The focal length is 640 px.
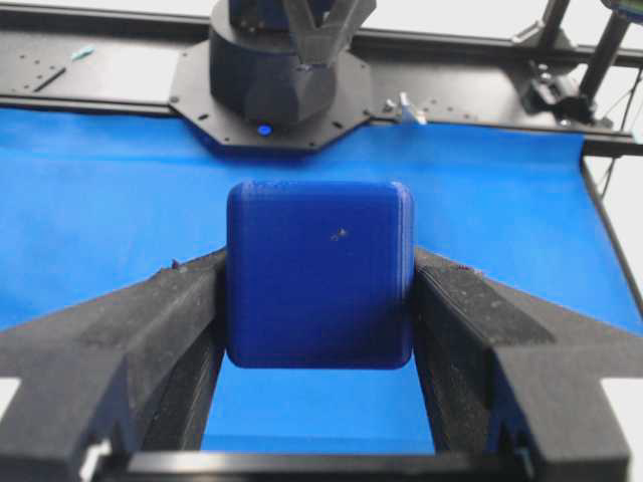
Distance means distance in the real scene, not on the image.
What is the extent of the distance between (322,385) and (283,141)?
0.768 ft

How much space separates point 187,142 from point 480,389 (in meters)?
0.534

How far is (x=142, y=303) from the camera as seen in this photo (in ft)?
0.374

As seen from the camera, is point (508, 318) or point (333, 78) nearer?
point (508, 318)

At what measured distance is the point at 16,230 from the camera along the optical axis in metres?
0.527

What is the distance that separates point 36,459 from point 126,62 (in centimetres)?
66.1

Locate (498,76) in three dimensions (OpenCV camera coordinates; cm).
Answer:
(21.4, -18.2, 72.6)

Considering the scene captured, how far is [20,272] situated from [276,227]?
413 millimetres

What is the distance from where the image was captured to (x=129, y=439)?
9.9 cm

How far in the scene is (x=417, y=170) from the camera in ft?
2.001

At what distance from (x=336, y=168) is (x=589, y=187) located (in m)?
0.245

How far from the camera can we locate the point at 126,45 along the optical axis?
0.707 m

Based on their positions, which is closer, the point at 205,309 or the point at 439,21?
the point at 205,309

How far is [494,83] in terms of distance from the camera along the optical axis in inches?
28.22

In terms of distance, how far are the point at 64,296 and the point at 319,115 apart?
0.928ft

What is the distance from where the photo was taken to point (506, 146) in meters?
0.624

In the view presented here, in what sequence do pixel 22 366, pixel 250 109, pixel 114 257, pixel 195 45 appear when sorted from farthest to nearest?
pixel 195 45, pixel 250 109, pixel 114 257, pixel 22 366

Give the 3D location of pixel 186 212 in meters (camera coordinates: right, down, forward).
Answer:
(-0.108, -0.021, 0.554)

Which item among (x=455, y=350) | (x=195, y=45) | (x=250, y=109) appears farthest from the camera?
(x=195, y=45)

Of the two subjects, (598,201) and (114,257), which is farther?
(598,201)

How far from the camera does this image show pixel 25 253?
1.684 feet

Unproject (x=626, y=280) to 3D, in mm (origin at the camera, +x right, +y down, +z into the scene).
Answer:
(269, 38, 542)

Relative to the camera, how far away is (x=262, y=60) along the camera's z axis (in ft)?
1.823
